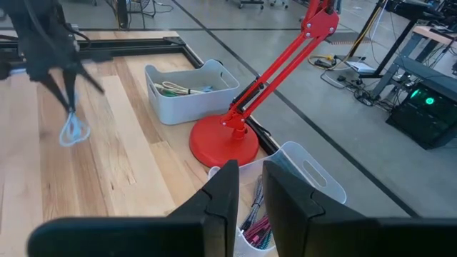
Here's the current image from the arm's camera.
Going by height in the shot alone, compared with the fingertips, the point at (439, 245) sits lower.
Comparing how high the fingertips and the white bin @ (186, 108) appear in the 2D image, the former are lower.
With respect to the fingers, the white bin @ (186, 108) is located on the left.
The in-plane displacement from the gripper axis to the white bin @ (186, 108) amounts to 101 millimeters to the left and 77 millimeters down.
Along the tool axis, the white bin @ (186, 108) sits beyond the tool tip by 392 millimeters.
